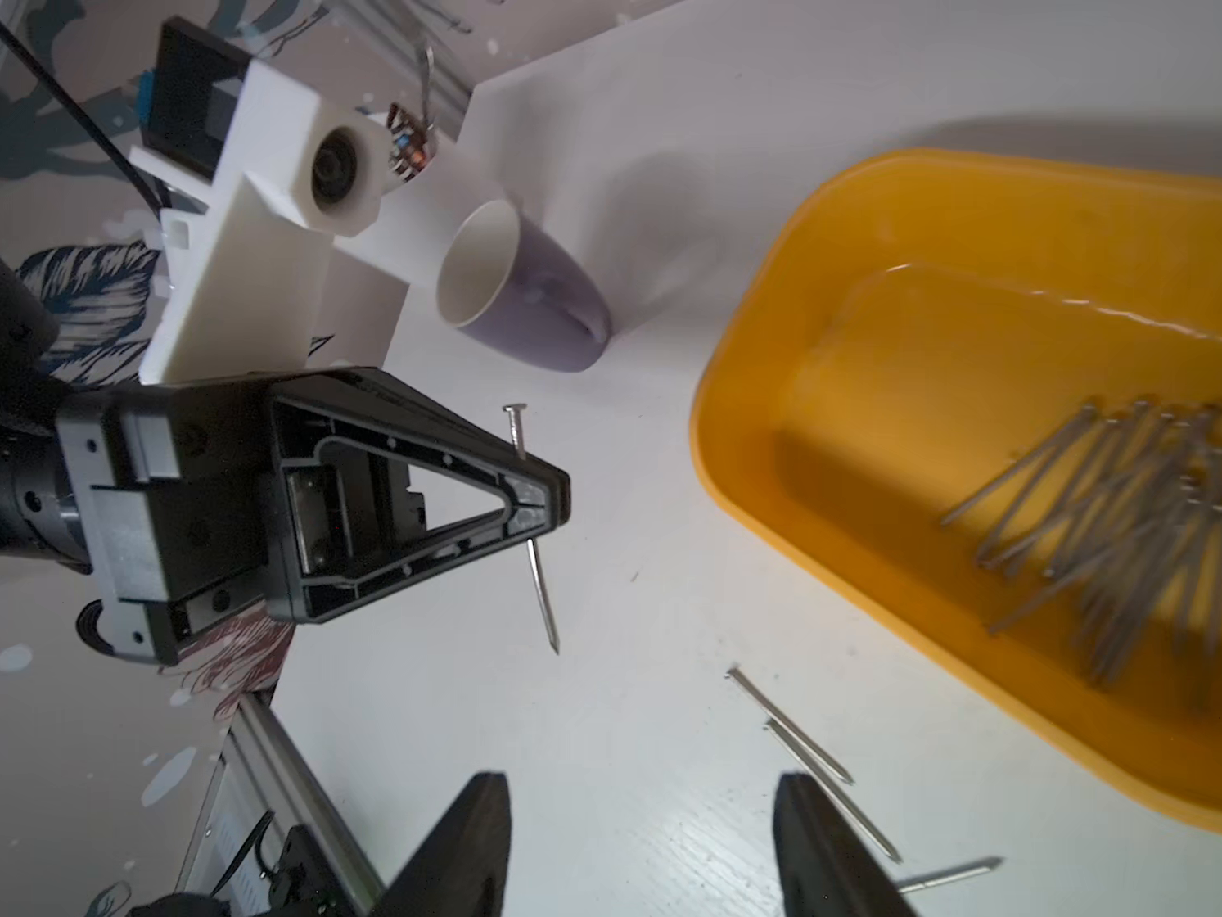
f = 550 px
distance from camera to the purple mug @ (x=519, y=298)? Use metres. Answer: 0.33 m
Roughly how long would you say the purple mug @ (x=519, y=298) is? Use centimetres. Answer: 12 cm
